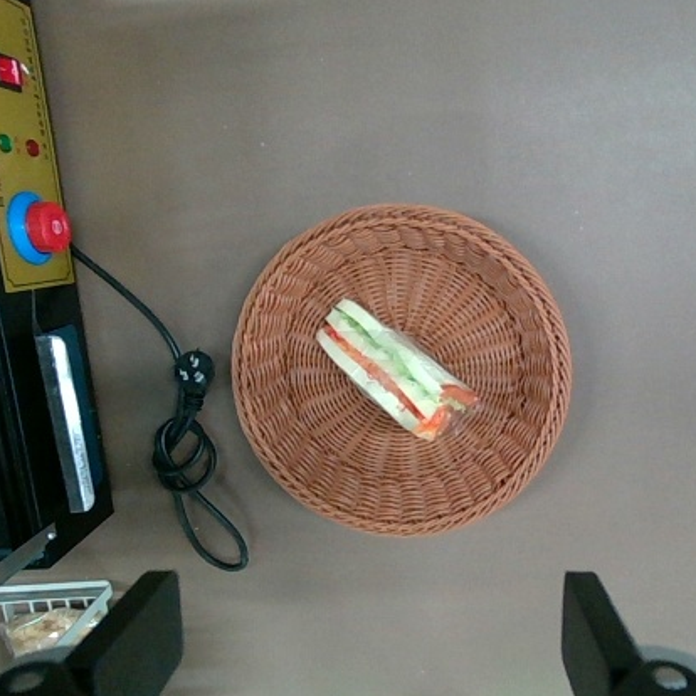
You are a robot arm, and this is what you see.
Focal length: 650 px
From the viewpoint of this photo, the sandwich is 516 millimetres away.
